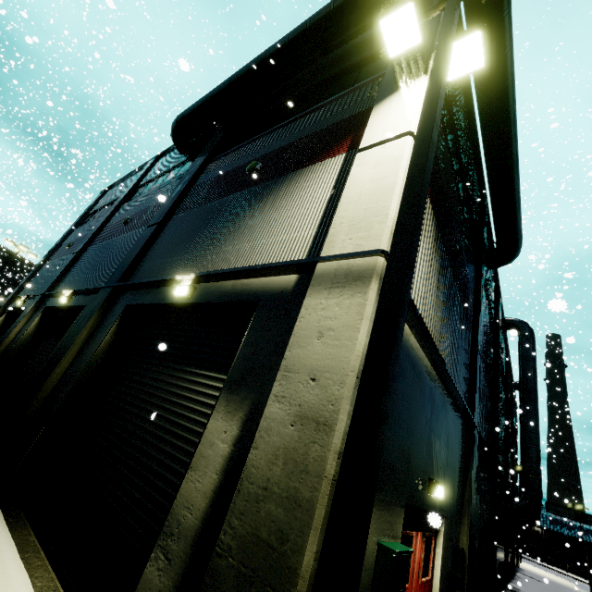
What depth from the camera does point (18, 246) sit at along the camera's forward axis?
83.6 feet

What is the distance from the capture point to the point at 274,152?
8.15 meters

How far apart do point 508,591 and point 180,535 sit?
20.6 m

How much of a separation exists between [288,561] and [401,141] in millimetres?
5434

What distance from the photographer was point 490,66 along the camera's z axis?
27.1ft

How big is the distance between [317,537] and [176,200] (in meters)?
10.3

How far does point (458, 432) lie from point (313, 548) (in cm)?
728

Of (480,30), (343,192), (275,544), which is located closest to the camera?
(275,544)

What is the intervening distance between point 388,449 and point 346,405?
6.17 feet

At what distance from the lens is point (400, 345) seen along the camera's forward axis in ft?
7.11

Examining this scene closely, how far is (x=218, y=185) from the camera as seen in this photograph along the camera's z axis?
9156mm

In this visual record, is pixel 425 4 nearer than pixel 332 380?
No

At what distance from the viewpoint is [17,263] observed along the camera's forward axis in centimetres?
5059

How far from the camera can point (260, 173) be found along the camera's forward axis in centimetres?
784

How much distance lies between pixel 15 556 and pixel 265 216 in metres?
6.67

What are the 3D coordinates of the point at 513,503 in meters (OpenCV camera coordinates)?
(12.35, 11.77, 16.78)

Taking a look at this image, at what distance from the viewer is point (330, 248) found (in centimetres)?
421

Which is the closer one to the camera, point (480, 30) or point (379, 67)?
point (480, 30)

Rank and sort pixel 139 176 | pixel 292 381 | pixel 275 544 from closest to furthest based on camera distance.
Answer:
pixel 275 544 < pixel 292 381 < pixel 139 176

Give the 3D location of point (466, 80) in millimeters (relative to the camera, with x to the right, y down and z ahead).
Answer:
(5770, -7271, 10008)

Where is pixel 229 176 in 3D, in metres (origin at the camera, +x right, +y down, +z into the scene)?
(-2.03, -3.67, 9.07)

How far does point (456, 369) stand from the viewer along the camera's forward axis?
26.4 ft
